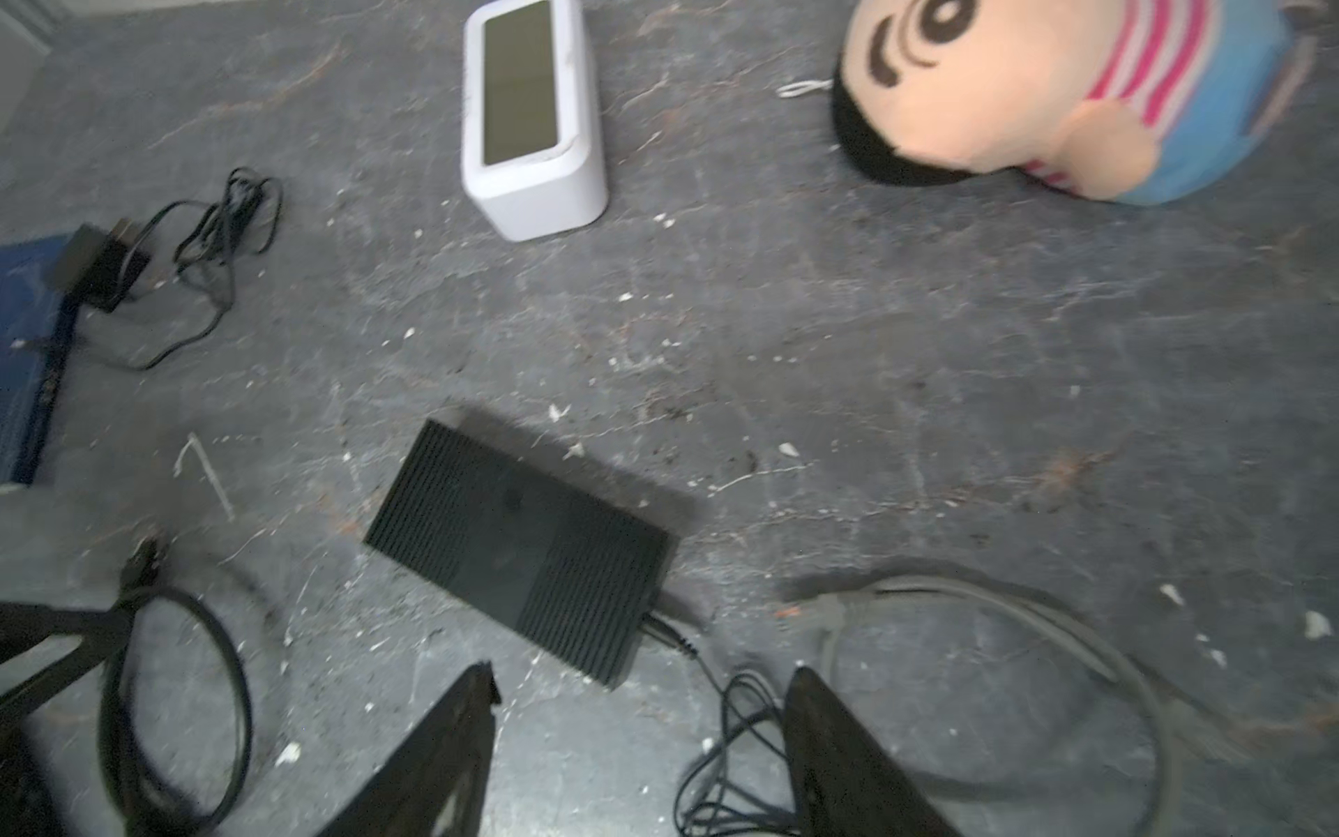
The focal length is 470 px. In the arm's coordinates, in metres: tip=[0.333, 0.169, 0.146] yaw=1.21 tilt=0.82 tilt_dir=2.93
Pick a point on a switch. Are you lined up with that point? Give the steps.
Switch: pixel (520, 549)
Where the gripper would land if lowered vertically: (680, 638)
Gap right in the picture ~ -0.071 m
Gap up in the picture ~ 0.036 m
Picture right, in the arm's axes = (cos(yaw), sin(yaw)) = (cos(1.21), sin(1.21)) = (0.353, 0.936)
Picture up, in the arm's axes = (-sin(yaw), cos(yaw)) = (-0.936, 0.353)
Move = gap right * picture right + gap up * picture up = -0.071 * (0.353, 0.936) + 0.036 * (-0.936, 0.353) = (-0.059, -0.054) m
Goal = tip + move = (0.333, 0.169) + (-0.059, -0.054) = (0.274, 0.115) m
Distance to move = sqrt((-0.059)**2 + (-0.054)**2) = 0.080 m
Lined up (within 0.02 m)? 0.080 >= 0.02, so no
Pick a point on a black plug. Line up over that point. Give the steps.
Black plug: pixel (145, 559)
Where the gripper would land if lowered vertically: (680, 638)
Gap right in the picture ~ -0.308 m
Gap up in the picture ~ 0.039 m
Picture right, in the arm's axes = (cos(yaw), sin(yaw)) = (cos(1.21), sin(1.21)) = (0.353, 0.936)
Picture up, in the arm's axes = (-sin(yaw), cos(yaw)) = (-0.936, 0.353)
Move = gap right * picture right + gap up * picture up = -0.308 * (0.353, 0.936) + 0.039 * (-0.936, 0.353) = (-0.145, -0.275) m
Goal = tip + move = (0.333, 0.169) + (-0.145, -0.275) = (0.188, -0.106) m
Distance to move = sqrt((-0.145)**2 + (-0.275)**2) = 0.311 m
Lined up before moving (within 0.02 m)? 0.311 >= 0.02, so no
